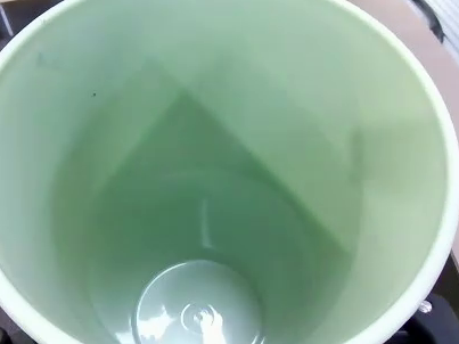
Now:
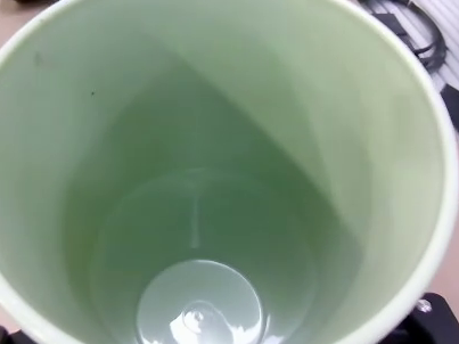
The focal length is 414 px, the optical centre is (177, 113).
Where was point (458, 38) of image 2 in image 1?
[454, 26]
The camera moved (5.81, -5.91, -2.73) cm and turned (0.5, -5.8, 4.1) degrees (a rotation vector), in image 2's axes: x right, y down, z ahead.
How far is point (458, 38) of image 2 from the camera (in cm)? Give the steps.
Same point in image 1: (454, 26)
Lens distortion: too large to triangulate
Depth by eye: about 61.0 cm
